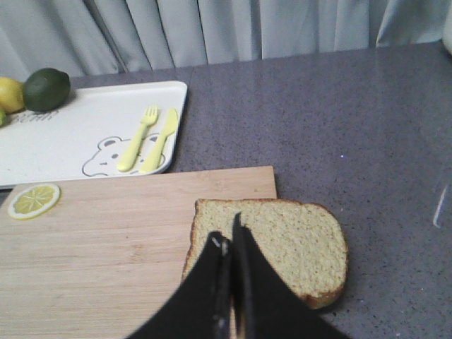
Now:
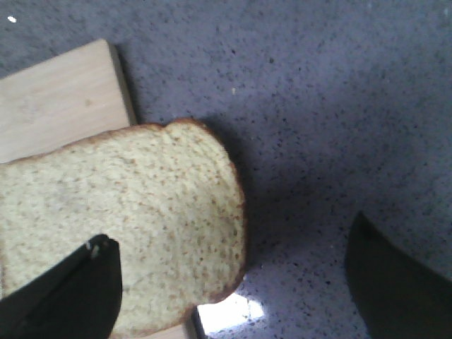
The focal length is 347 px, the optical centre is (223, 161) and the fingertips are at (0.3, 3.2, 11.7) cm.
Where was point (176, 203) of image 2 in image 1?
[305, 240]
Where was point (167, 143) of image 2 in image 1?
[303, 211]
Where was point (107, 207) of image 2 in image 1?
[262, 231]
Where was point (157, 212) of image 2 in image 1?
[292, 241]
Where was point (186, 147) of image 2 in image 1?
[315, 216]
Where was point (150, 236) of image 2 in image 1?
[285, 251]
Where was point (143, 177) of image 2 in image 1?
[286, 223]
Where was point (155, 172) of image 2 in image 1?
[294, 223]
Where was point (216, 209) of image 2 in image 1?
[329, 250]
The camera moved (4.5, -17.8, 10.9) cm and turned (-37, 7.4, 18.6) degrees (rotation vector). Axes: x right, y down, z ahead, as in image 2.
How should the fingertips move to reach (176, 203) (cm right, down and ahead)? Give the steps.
Match in image 1: (305, 240)
Lens distortion: small
Without the rotation = (305, 240) rotated by (37, -7.4, -18.6) degrees = (246, -16)
Disparity in y = -16 - 203 = -219 px
Pixels from centre = -16 - 161 = -177 px
Depth = (focal length * move down - pixels from centre * move ahead) / disparity = (347 * (-17.8) - (-177) * 10.9) / (-219) = (-6176.6 - (-1929.3)) / (-219) = -4247.3 / (-219) = 19.4 cm
Right of the camera = (x - centre x) * depth / focal length = (176 - 223) * 19.4 / 347 = -2.6 cm
Down from the camera = (y - centre y) * depth / focal length = (203 - 161) * 19.4 / 347 = 2.3 cm
Offset = (right, down, depth) - fingertips = (-2.6, 2.3, 19.4) - (0.3, 3.2, 11.7) = (-2.9, -0.9, 7.7) cm
Between the fingers? no
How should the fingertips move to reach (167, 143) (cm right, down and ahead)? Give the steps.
Match in image 1: (303, 211)
Lens distortion: small
Without the rotation = (303, 211) rotated by (37, -7.4, -18.6) degrees = (237, -50)
Disparity in y = -50 - 143 = -193 px
Pixels from centre = -50 - 161 = -211 px
Depth = (focal length * move down - pixels from centre * move ahead) / disparity = (347 * (-17.8) - (-211) * 10.9) / (-193) = (-6176.6 - (-2299.9)) / (-193) = -3876.7 / (-193) = 20.1 cm
Right of the camera = (x - centre x) * depth / focal length = (167 - 223) * 20.1 / 347 = -3.2 cm
Down from the camera = (y - centre y) * depth / focal length = (143 - 161) * 20.1 / 347 = -1.0 cm
Offset = (right, down, depth) - fingertips = (-3.2, -1.0, 20.1) - (0.3, 3.2, 11.7) = (-3.5, -4.2, 8.4) cm
Between the fingers? no
